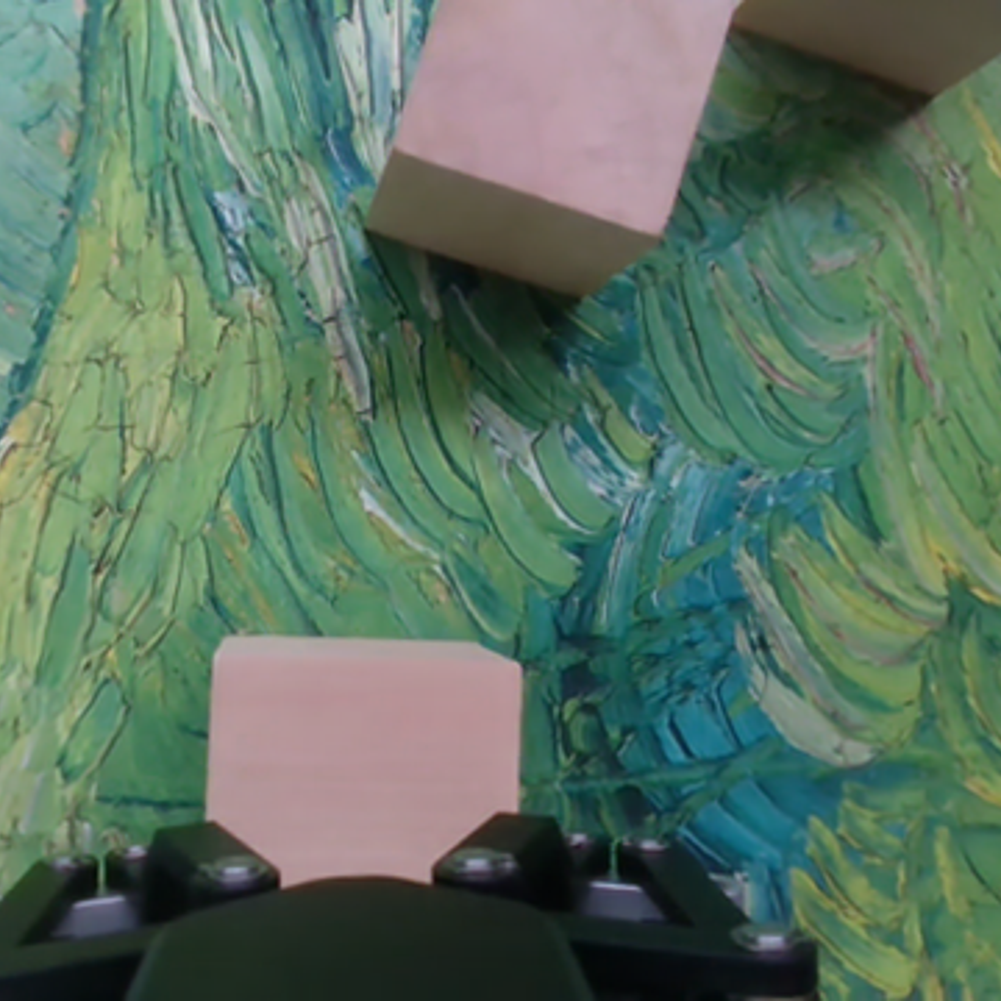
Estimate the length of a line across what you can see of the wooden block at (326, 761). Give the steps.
True size ≈ 6.0 cm
Opposite edges: (209, 758), (517, 766)
Size in the image = √((517 − 209)² + (766 − 758)²) = 308 px
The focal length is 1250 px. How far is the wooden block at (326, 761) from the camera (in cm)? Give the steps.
Depth = focal length × true size / size in the image = 1250 × 6.0 / 308 = 24.4 cm
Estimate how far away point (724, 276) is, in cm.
31.9
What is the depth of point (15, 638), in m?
0.291
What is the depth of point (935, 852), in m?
0.316
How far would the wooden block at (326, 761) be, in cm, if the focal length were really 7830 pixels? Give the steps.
Depth = focal length × true size / size in the image = 7830 × 6.0 / 308 = 152.5 cm
